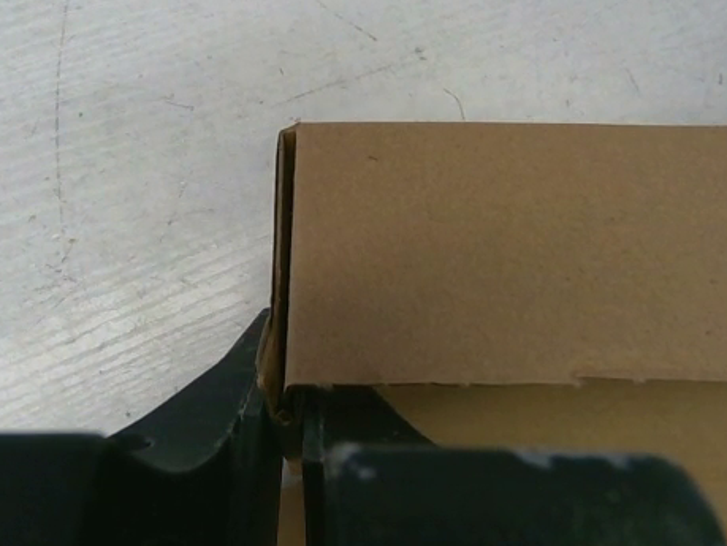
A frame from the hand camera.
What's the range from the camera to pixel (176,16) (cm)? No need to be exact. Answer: Roughly 20 centimetres
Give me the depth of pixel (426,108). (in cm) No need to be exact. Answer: Roughly 21 centimetres
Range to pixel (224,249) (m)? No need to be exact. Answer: Roughly 0.19 metres
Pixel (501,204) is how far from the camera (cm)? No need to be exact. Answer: Roughly 11 centimetres
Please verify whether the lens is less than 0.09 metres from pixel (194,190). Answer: No
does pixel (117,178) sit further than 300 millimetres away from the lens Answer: No
